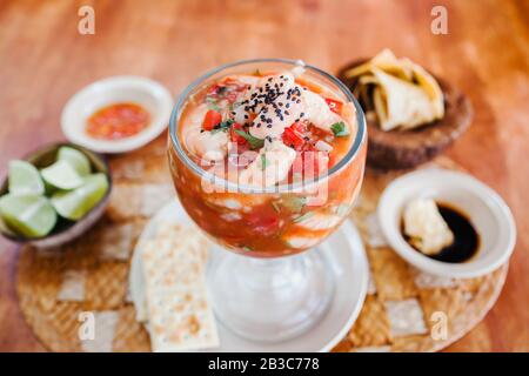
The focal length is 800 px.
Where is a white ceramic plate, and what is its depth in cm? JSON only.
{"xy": [317, 335], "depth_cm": 53.2}
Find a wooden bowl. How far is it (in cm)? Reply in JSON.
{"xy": [419, 136], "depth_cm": 60.6}
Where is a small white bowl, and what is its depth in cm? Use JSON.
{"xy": [462, 199], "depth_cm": 59.7}
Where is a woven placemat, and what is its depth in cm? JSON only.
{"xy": [112, 244], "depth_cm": 59.1}
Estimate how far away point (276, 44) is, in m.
0.76
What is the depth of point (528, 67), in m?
0.73
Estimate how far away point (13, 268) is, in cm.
57.8
